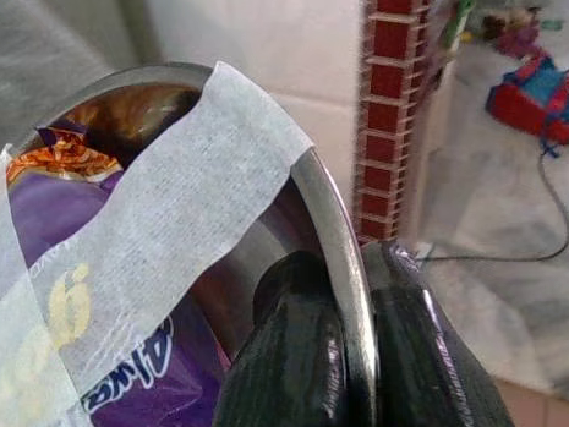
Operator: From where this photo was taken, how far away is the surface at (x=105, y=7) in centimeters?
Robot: 57.3
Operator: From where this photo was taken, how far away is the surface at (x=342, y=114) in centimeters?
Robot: 65.0
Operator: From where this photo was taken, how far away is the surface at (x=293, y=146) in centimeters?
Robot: 8.9
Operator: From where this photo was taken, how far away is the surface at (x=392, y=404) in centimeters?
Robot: 6.1
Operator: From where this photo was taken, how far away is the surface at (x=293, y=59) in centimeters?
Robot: 62.9
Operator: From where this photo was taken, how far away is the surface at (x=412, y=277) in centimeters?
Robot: 8.2
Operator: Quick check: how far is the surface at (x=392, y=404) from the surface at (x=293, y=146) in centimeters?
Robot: 4.7
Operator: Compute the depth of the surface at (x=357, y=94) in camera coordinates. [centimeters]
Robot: 62.0
